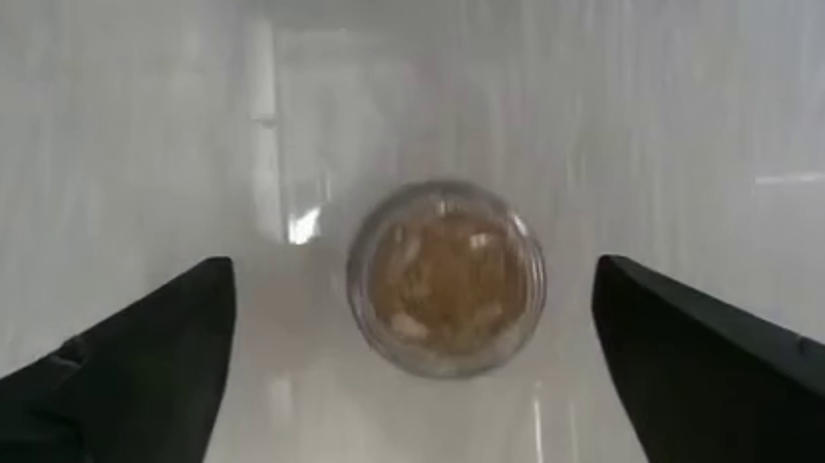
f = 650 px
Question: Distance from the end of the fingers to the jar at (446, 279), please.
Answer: 0.01 metres

